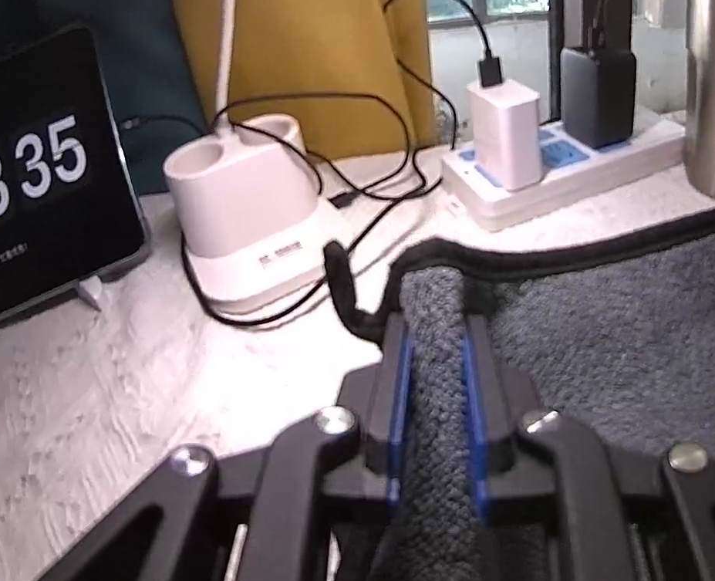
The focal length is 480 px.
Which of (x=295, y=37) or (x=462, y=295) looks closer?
(x=462, y=295)

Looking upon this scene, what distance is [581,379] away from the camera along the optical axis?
127 mm

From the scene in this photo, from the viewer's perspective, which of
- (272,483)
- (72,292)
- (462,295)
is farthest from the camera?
(72,292)

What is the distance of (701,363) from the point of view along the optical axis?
121 millimetres

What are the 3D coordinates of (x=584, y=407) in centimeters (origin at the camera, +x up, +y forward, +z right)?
(-3.6, 12.2, 6.3)

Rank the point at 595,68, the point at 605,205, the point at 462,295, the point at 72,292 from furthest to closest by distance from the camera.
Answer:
1. the point at 72,292
2. the point at 605,205
3. the point at 595,68
4. the point at 462,295

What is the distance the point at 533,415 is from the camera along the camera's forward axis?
0.081m

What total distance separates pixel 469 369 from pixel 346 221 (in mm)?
232

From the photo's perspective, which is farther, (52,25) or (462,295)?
(52,25)

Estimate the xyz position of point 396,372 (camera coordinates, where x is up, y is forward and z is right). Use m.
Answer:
(-0.017, 0.099, 0.008)

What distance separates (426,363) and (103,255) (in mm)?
272

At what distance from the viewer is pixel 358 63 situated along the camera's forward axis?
278 millimetres

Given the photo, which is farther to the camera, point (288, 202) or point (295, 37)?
point (288, 202)

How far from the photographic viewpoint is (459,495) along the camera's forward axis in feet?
0.348

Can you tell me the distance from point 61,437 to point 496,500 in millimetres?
240

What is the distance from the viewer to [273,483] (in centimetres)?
7.0

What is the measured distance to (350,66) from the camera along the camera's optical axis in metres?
0.279

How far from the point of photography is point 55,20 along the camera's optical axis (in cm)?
26.0

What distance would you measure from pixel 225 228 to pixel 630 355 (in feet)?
0.777

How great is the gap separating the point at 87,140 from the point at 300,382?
0.740 ft

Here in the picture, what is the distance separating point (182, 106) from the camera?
1.061 feet

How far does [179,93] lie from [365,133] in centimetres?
14.8

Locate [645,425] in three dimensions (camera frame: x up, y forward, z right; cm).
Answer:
(-4.3, 11.5, 8.0)
